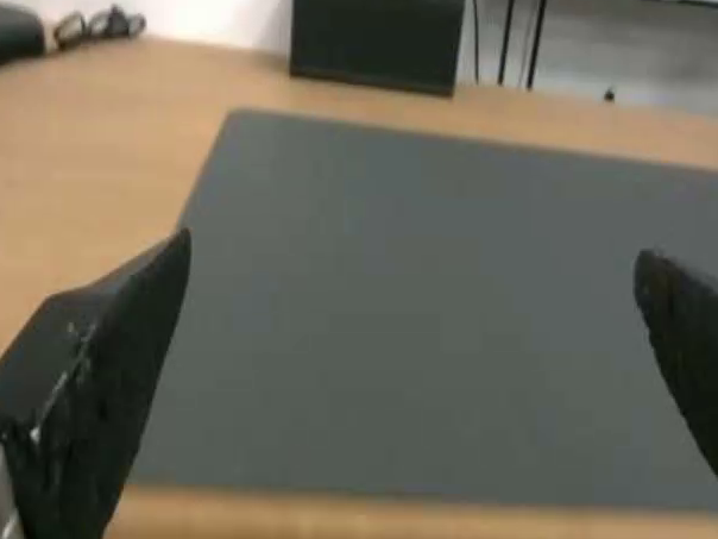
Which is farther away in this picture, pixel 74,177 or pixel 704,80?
Pixel 704,80 is further.

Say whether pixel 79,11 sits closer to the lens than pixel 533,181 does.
Nope

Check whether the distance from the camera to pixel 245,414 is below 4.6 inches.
Nope

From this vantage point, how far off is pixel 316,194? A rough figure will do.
I'd estimate 17 inches.

